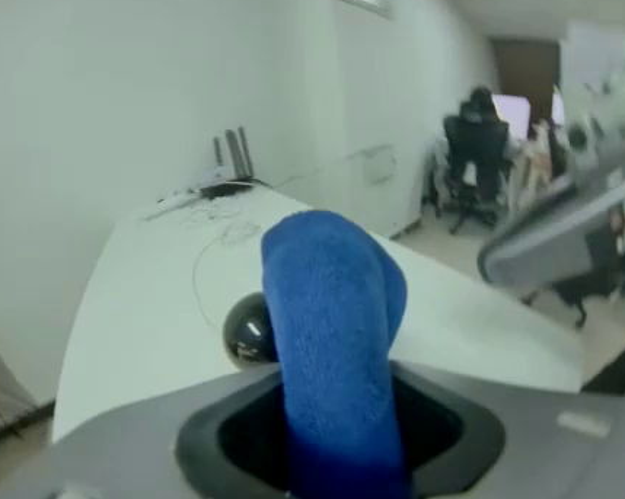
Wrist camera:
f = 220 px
i need the depth for the spot at pixel [276, 201]
(in mm) Tell me briefly. Estimated at 644 millimeters.
What depth would a depth sensor at the camera report for the spot at pixel [353, 86] (mm)? Tell me briefly. Estimated at 925 millimeters.
What's the depth of the spot at pixel [133, 205] in this frame (mm)? Tell me briefly. Depth: 754 millimeters.
Depth reading at the spot at pixel [386, 201] (mm)? Tell me briefly. Roughly 1403 millimeters.
